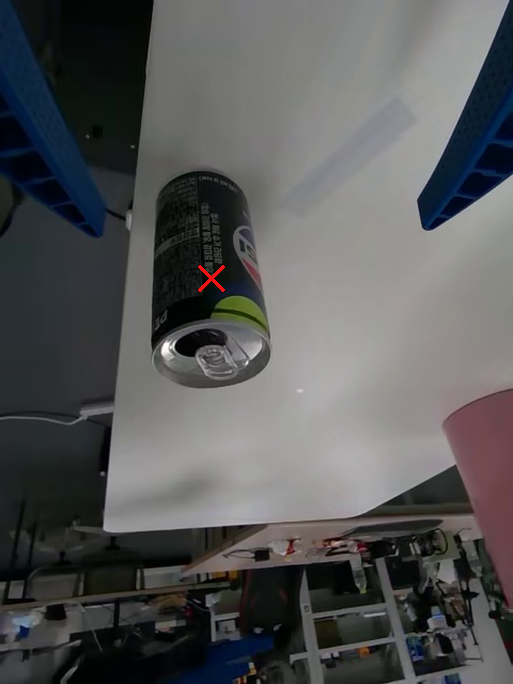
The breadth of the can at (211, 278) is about 0.050 meters.
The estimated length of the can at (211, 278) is 0.112 meters.
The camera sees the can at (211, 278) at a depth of 0.179 meters.
